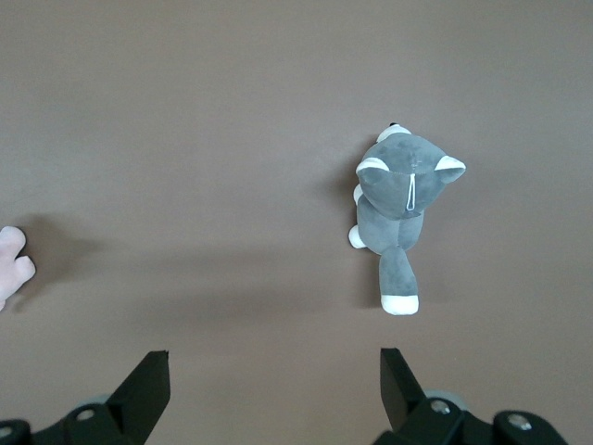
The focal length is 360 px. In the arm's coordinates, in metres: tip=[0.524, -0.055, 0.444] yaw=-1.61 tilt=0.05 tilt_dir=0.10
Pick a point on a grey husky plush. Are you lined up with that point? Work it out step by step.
Grey husky plush: at (400, 209)
Where the gripper would land: (291, 240)
Offset right in the image ~ 0.148 m
Offset up in the image ~ 0.056 m
Image right, in the arm's axes = (cos(yaw), sin(yaw)) = (cos(-1.61), sin(-1.61)) = (-0.039, -0.999)
Image up, in the arm's axes = (-sin(yaw), cos(yaw)) = (0.999, -0.039)
Move = offset right * image right + offset up * image up = 0.148 * (-0.039, -0.999) + 0.056 * (0.999, -0.039) = (0.050, -0.150) m
Target = tip + move = (0.524, -0.055) + (0.050, -0.150) = (0.574, -0.205) m
Length of the move = sqrt(0.050**2 + (-0.150)**2) = 0.158 m
Lined up (within 0.02 m)? 0.158 >= 0.02, so no
